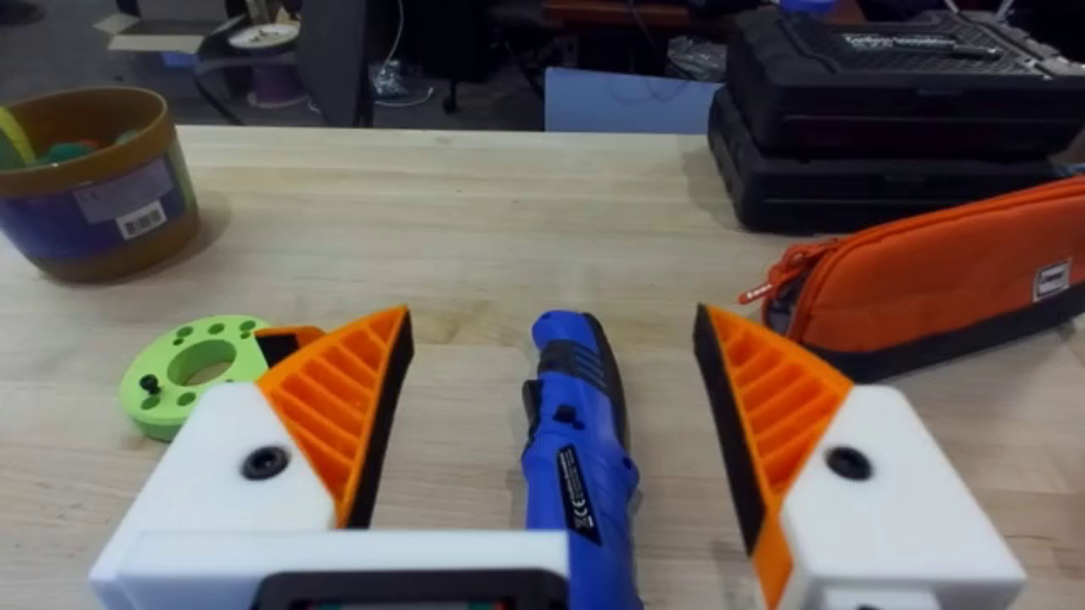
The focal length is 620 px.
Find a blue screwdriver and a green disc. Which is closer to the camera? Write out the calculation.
Blue screwdriver: at (577, 449), depth ≈ 29.2 cm
Green disc: at (194, 366), depth ≈ 38.2 cm
Compare the depths: 29.2 < 38.2
Closer: blue screwdriver
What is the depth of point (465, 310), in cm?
43.0
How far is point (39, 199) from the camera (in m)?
0.397
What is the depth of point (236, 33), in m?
2.901
